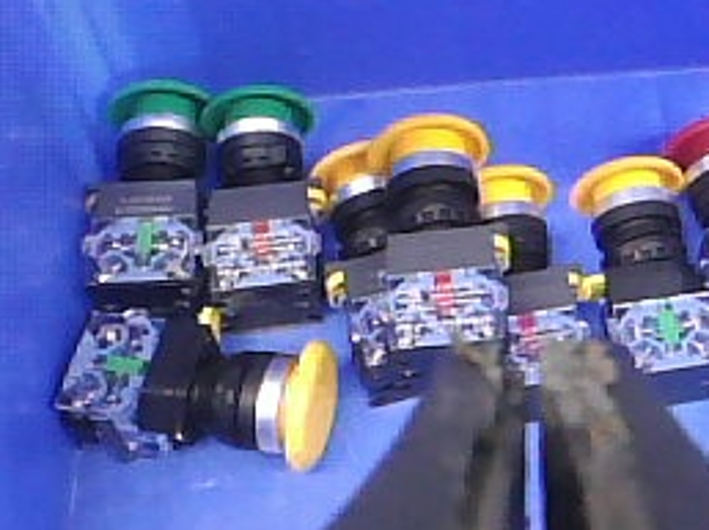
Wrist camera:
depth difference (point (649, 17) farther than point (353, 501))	37 centimeters
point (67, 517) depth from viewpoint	42 centimeters
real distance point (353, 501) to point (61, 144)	37 centimeters
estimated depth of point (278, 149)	45 centimeters
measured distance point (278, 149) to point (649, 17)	14 centimeters
